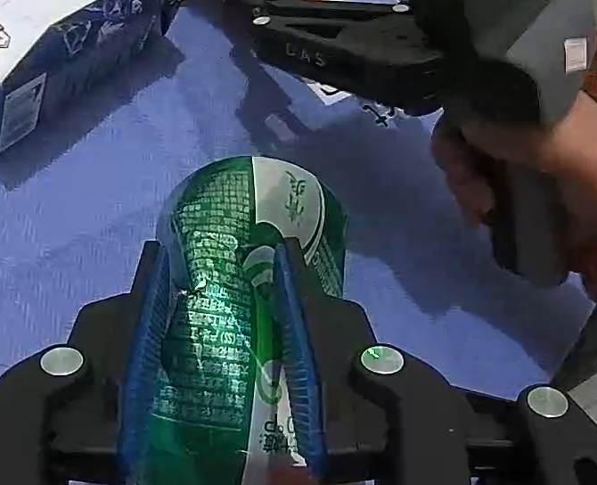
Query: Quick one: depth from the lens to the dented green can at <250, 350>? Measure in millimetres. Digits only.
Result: 111
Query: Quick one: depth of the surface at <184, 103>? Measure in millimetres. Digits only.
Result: 247
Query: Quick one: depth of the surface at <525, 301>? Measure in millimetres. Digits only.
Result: 314
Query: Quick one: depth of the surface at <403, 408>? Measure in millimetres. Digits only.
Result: 74
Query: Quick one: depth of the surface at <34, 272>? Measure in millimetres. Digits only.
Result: 172
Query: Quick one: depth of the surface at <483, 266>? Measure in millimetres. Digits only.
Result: 306
